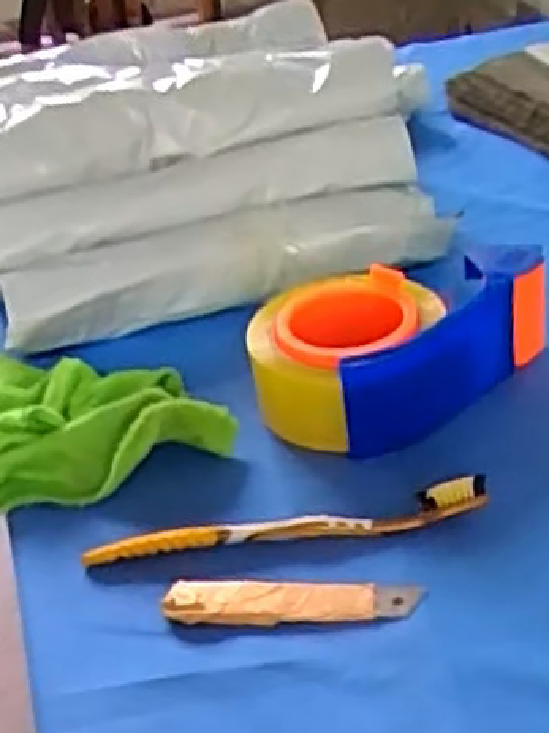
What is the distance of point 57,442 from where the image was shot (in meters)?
0.537

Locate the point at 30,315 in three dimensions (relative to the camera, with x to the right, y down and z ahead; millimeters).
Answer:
(-137, -27, 622)

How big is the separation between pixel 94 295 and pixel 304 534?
22.3 cm

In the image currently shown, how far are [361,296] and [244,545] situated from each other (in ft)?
0.514

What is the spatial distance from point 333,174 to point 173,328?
0.139 m

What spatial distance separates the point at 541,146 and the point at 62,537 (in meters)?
0.488

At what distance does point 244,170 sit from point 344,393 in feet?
0.696

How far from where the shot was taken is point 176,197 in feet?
2.187

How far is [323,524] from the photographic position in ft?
1.582

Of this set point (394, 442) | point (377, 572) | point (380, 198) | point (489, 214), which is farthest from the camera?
point (489, 214)

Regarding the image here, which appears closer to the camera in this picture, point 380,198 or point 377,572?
point 377,572

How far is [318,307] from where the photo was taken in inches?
22.49

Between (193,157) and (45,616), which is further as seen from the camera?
(193,157)

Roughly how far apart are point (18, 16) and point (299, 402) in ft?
3.956

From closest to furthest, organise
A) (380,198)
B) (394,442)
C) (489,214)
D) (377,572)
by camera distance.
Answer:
(377,572)
(394,442)
(380,198)
(489,214)

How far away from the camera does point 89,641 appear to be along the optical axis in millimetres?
451

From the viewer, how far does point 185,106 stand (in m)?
0.676

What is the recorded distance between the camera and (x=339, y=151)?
26.53 inches

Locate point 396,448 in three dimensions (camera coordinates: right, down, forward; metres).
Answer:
(0.062, 0.042, 0.531)

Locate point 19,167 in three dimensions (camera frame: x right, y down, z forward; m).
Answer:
(-0.148, -0.116, 0.653)

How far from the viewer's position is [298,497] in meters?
0.516

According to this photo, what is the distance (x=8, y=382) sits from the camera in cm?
59.4

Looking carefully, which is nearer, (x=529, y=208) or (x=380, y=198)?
(x=380, y=198)
